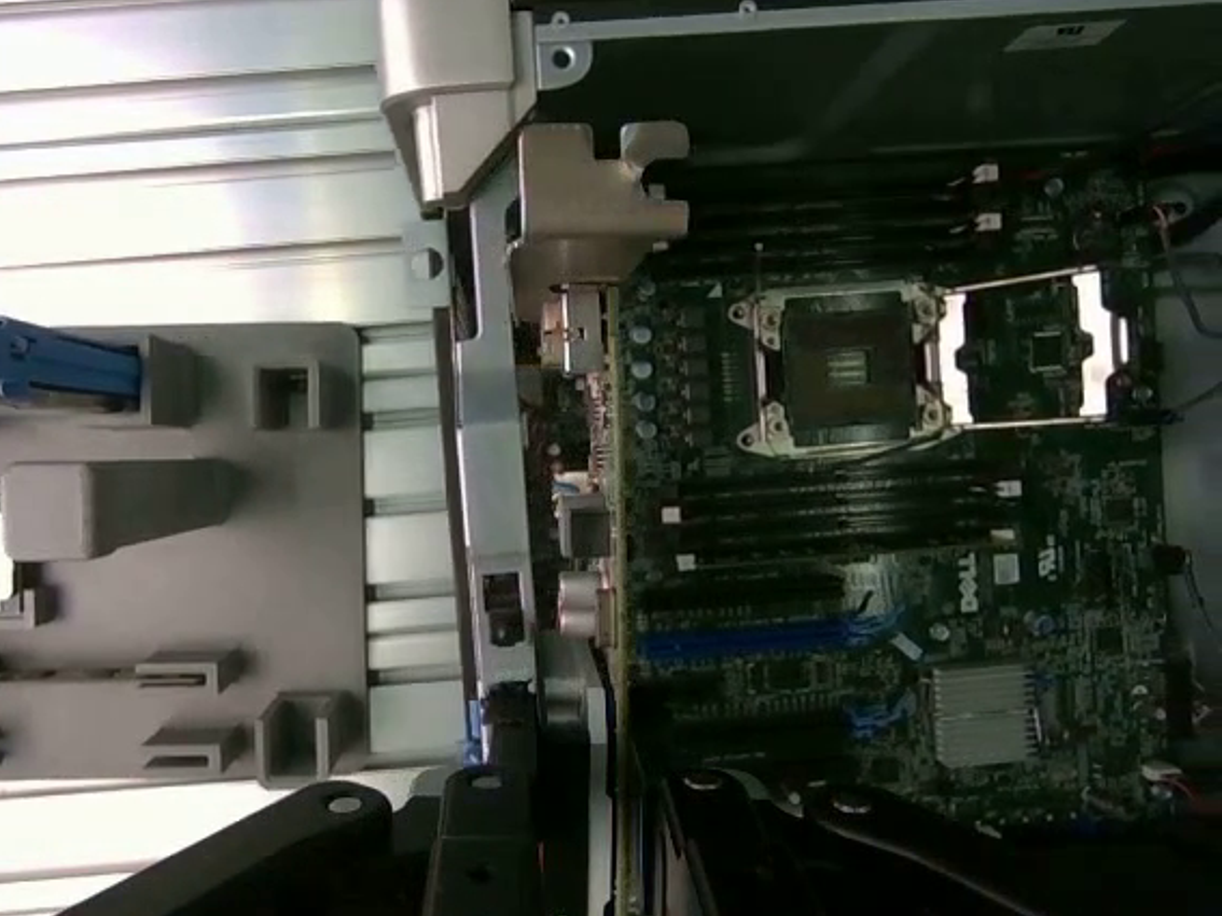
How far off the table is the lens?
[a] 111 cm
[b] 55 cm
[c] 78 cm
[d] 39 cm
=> d
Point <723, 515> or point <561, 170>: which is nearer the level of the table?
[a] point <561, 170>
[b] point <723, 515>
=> b
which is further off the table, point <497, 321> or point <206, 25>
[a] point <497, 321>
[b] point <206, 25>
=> a
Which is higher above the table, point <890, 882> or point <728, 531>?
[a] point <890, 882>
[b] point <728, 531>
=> a
